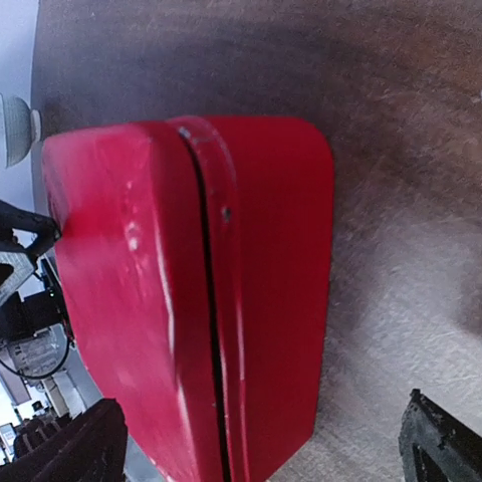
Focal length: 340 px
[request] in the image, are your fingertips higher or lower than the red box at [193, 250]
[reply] lower
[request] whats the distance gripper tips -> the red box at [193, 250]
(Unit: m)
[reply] 0.055
